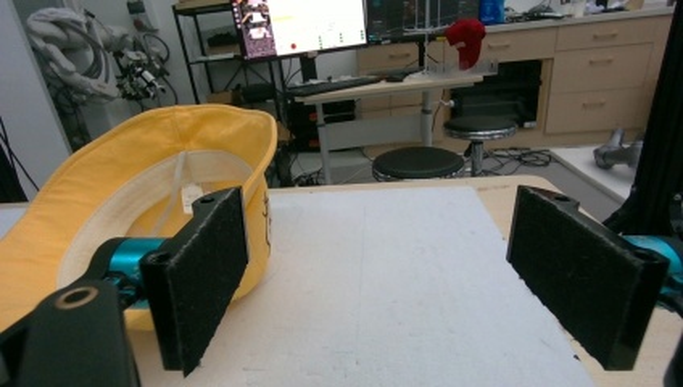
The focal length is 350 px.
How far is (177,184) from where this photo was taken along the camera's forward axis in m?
0.323

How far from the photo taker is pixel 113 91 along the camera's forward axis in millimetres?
2567

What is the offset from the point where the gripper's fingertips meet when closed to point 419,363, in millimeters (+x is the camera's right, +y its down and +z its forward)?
(37, 90, 89)

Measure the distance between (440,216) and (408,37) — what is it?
1.631 metres

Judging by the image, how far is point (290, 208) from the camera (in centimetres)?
41.0

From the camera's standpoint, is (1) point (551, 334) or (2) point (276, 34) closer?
(1) point (551, 334)

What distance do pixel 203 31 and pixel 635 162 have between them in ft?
11.168

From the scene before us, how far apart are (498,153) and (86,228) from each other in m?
2.735

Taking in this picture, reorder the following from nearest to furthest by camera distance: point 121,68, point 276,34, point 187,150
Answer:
point 187,150
point 276,34
point 121,68

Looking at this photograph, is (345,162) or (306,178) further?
(345,162)

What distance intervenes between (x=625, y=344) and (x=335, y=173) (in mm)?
2423

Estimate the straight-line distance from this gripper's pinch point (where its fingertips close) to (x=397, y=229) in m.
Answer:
0.236

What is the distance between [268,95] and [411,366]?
10.063ft

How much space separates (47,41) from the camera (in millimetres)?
2252

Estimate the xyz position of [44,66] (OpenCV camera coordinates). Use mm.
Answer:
(-1891, -812, 2214)

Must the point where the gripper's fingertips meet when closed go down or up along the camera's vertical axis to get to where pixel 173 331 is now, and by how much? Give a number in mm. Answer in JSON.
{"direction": "down", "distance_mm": 18}

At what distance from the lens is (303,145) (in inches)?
117.51

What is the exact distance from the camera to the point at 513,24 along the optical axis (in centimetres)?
234.6

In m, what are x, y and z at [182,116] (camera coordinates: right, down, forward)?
(-0.144, -0.071, 0.318)

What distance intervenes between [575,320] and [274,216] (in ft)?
1.117

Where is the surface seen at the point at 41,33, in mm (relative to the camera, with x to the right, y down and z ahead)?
(-1920, -1033, 2227)

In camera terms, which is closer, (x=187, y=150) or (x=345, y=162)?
(x=187, y=150)

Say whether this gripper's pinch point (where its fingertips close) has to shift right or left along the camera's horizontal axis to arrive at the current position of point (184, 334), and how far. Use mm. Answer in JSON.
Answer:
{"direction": "left", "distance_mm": 40}

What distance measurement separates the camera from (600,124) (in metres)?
2.513

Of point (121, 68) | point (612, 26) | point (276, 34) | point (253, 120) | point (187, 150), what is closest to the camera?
point (253, 120)

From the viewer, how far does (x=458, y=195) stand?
39.9 centimetres

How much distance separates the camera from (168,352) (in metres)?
0.067
